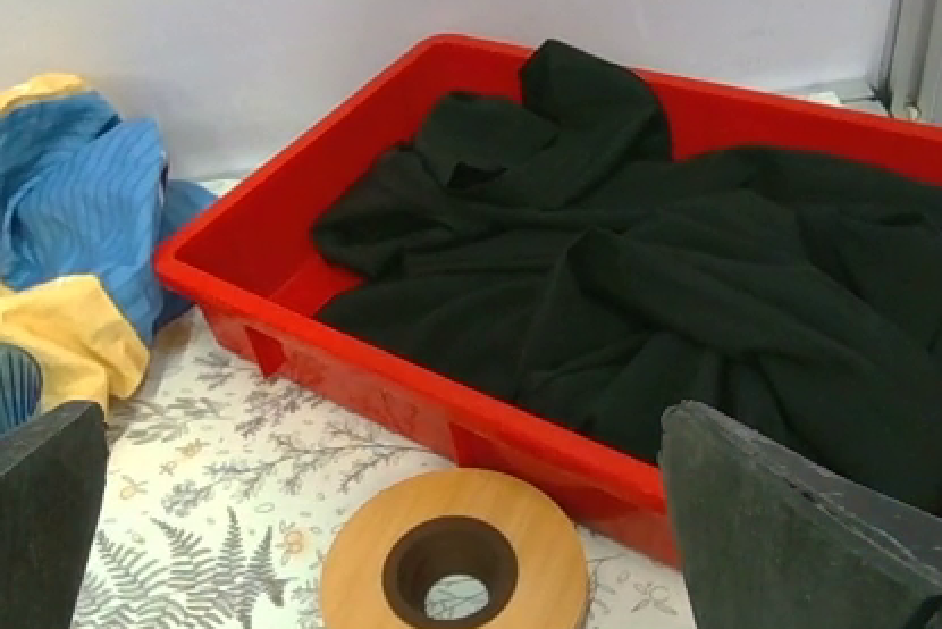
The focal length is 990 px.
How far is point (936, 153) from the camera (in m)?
0.52
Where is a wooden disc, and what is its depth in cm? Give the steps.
Pixel: (459, 523)
Edge pixels: (322, 568), (585, 607)
Span in the image = sqrt((585 - 322)**2 + (607 - 568)**2) = 266 px
True span ~ 11.9 cm
Distance = focal length * true span / span in the image = 990 * 11.9 / 266 = 44.3 cm
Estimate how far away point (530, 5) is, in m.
0.70
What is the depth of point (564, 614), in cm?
41.3
